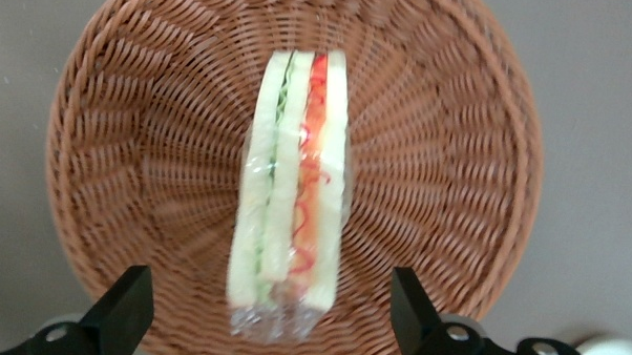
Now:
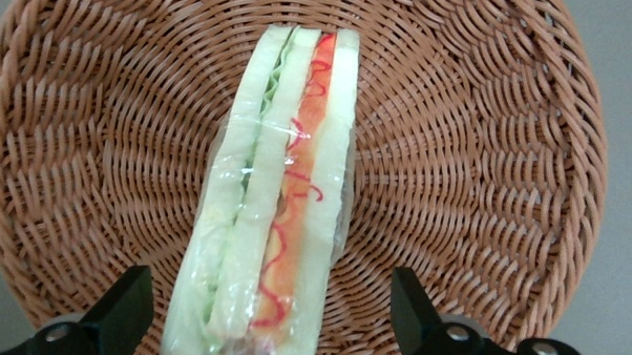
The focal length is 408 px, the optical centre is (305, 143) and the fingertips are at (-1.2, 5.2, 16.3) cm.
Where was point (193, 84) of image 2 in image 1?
[214, 103]
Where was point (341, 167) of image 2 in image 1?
[342, 157]
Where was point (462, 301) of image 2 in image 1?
[445, 259]
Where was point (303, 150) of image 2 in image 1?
[312, 146]
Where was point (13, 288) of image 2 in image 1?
[83, 279]
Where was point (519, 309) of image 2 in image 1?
[488, 258]
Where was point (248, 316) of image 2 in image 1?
[288, 265]
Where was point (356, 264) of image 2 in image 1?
[357, 237]
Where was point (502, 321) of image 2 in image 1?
[476, 270]
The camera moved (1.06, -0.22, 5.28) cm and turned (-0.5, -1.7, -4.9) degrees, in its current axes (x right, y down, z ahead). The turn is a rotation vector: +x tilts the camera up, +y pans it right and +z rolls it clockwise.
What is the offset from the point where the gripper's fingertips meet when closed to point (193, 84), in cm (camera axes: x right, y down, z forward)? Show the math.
Match in image 1: (214, 103)
Lens distortion: small
Corrected for the turn = (214, 103) rotated by (0.5, 1.7, 4.9) degrees = (230, 93)
Parallax in x = 230 - 193 = 37 px
Pixels from centre = 230 - 305 = -75 px
Depth = (focal length * move right - pixels from centre * move ahead) / parallax = (408 * 1.06 - (-75) * 5.28) / 37 = (432.48 - (-396)) / 37 = 828.48 / 37 = 22.4 cm
Right of the camera = (x - centre x) * depth / focal length = (193 - 305) * 22.4 / 408 = -6.1 cm
Down from the camera = (y - centre y) * depth / focal length = (84 - 143) * 22.4 / 408 = -3.2 cm
From the fingertips = (right, down, depth) - fingertips = (-6.1, -3.2, 22.4) - (-1.2, 5.2, 16.3) = (-4.9, -8.4, 6.1) cm
Would the fingertips close on that exact spot? no
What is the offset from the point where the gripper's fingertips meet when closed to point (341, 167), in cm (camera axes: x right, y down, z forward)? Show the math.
Match in image 1: (342, 157)
Lens distortion: small
Corrected for the turn = (342, 157) rotated by (0.5, 1.7, 4.9) degrees = (353, 157)
Parallax in x = 353 - 341 = 12 px
Pixels from centre = 353 - 305 = 48 px
Depth = (focal length * move right - pixels from centre * move ahead) / parallax = (408 * 1.06 - 48 * 5.28) / 12 = (432.48 - 253.44) / 12 = 179.04 / 12 = 14.9 cm
Right of the camera = (x - centre x) * depth / focal length = (341 - 305) * 14.9 / 408 = 1.3 cm
Down from the camera = (y - centre y) * depth / focal length = (167 - 143) * 14.9 / 408 = 0.9 cm
From the fingertips = (right, down, depth) - fingertips = (1.3, 0.9, 14.9) - (-1.2, 5.2, 16.3) = (2.5, -4.3, -1.4) cm
Would the fingertips close on that exact spot? no
